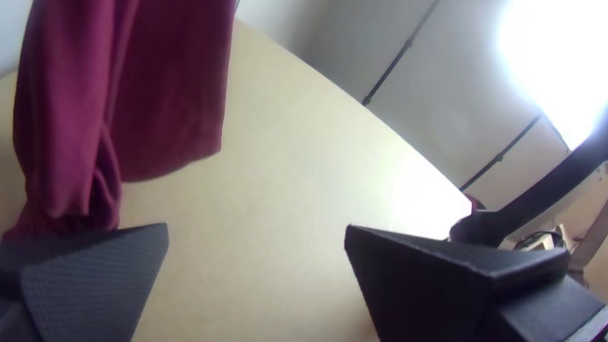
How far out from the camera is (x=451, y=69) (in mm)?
1319

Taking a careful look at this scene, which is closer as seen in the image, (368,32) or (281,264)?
(281,264)

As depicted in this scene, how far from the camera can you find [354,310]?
340 millimetres

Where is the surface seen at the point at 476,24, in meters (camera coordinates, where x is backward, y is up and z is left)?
(-1.130, 0.657, -0.841)

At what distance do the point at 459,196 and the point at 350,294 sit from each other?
1.257ft

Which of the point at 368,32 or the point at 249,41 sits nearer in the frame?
the point at 249,41

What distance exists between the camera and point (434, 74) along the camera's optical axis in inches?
54.36

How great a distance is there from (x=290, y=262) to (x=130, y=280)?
11.03 inches

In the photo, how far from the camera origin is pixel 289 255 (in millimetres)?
345

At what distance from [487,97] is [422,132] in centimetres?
42.6

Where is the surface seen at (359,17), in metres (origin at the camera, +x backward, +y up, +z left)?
(-1.544, 0.854, -0.340)

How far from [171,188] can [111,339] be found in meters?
0.281

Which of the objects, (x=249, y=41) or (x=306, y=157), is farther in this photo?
(x=249, y=41)

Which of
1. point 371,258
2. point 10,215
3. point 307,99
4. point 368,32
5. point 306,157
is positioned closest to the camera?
point 371,258

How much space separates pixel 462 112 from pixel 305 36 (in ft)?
3.303

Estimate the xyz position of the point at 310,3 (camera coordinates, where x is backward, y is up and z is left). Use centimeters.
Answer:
(-140.2, 86.5, -5.9)

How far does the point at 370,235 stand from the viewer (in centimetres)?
9.4

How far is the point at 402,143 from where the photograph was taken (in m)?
0.603

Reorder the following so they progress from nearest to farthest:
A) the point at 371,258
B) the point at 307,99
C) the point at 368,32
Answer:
the point at 371,258, the point at 307,99, the point at 368,32

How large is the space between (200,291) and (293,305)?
102 mm

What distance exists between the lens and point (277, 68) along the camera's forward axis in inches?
22.01

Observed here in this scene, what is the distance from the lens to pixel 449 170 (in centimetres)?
159.2

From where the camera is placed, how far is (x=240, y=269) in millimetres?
308
